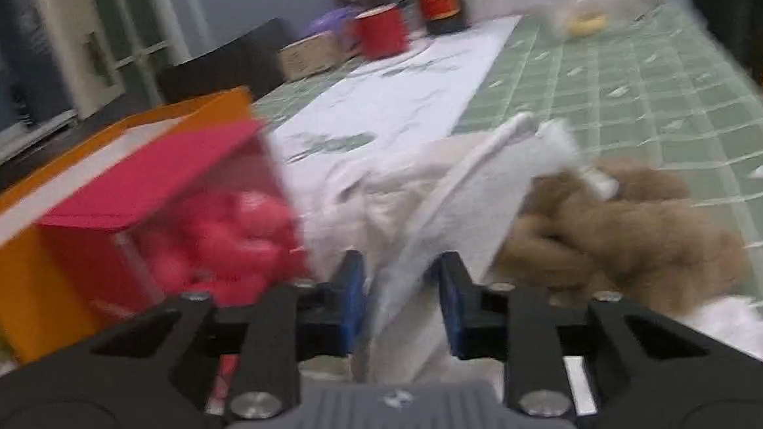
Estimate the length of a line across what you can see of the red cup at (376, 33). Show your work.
Real size ≈ 9.2 cm
Edges: (358, 38), (404, 26)
Apparent size = √((404 - 358)² + (38 - 26)²) = 48 px
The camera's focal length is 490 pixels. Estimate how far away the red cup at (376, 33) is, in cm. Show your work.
Distance from the camera = focal length × real size / apparent size = 490 × 9.2 / 48 = 93.9 cm
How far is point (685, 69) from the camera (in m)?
0.459
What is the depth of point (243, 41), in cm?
105.7
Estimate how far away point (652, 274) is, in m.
0.166
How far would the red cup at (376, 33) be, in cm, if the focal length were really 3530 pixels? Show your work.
Distance from the camera = focal length × real size / apparent size = 3530 × 9.2 / 48 = 676.6 cm
